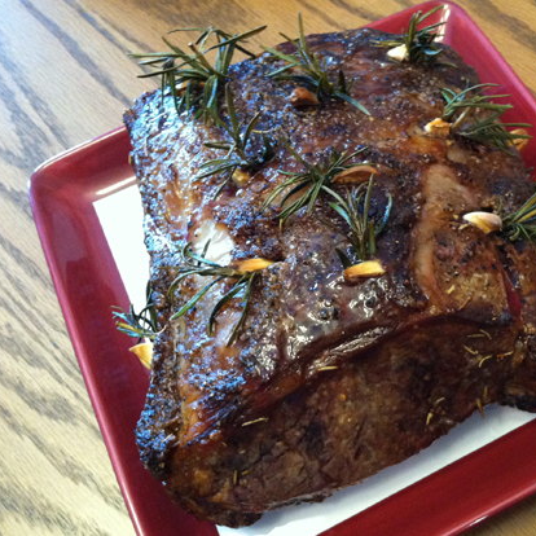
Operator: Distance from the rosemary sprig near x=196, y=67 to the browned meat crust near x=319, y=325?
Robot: The distance of the browned meat crust near x=319, y=325 from the rosemary sprig near x=196, y=67 is about 0.134 meters.
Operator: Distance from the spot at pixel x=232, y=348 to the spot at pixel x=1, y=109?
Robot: The distance of the spot at pixel x=1, y=109 from the spot at pixel x=232, y=348 is about 0.260 meters.
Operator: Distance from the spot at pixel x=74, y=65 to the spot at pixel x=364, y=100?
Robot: The distance of the spot at pixel x=364, y=100 from the spot at pixel x=74, y=65 is about 0.222 meters.
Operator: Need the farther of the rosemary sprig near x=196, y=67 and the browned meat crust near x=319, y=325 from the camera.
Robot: Ranking the rosemary sprig near x=196, y=67 and the browned meat crust near x=319, y=325 by depth, the farther comes out as the rosemary sprig.
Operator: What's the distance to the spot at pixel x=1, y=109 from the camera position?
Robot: The distance between the camera and the spot at pixel x=1, y=109 comes out to 0.483 meters.
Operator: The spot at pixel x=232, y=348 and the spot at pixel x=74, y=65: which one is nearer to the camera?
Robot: Between the spot at pixel x=232, y=348 and the spot at pixel x=74, y=65, the one more in the foreground is the spot at pixel x=232, y=348.
